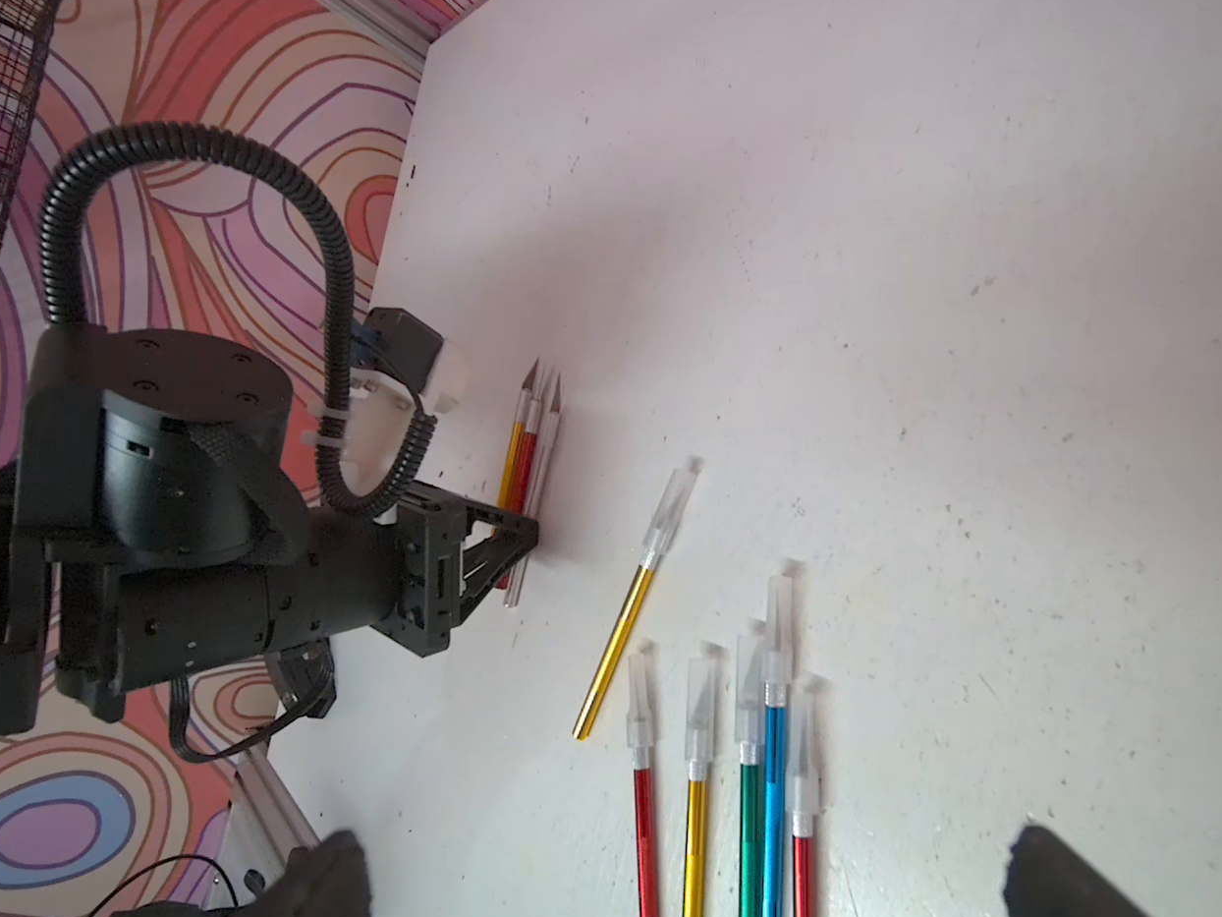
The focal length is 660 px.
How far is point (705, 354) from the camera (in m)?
0.341
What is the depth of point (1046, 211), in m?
0.236
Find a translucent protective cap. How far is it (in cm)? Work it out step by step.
Pixel: (668, 512)
Opposite edges: (646, 567), (691, 458)
Size in the image = sqrt((691 - 646)^2 + (567 - 458)^2) = 118 px
True size ≈ 5.7 cm
Depth = focal length * true size / size in the image = 660 * 5.7 / 118 = 31.9 cm
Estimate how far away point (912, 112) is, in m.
0.282
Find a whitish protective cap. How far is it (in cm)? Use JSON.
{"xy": [805, 763], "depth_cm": 25.4}
